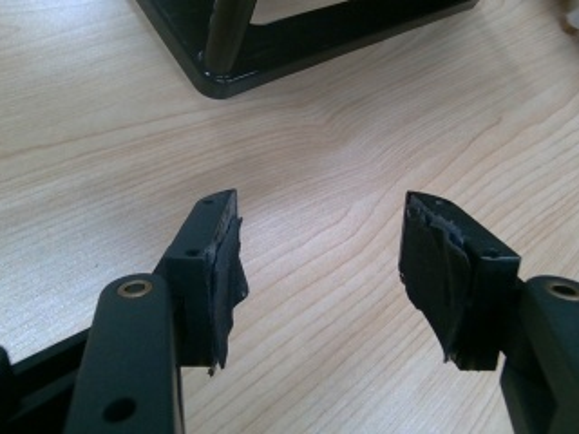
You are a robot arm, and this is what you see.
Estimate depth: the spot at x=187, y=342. 7.8 centimeters.
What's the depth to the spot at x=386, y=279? 19.9 centimeters.
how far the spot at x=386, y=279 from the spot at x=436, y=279 11.3 centimeters.
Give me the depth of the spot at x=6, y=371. 5.6 centimeters.
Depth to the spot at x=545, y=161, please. 28.3 centimeters.
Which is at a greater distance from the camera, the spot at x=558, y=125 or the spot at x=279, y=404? The spot at x=558, y=125.
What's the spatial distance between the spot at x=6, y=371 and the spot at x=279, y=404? 12.2 centimeters.
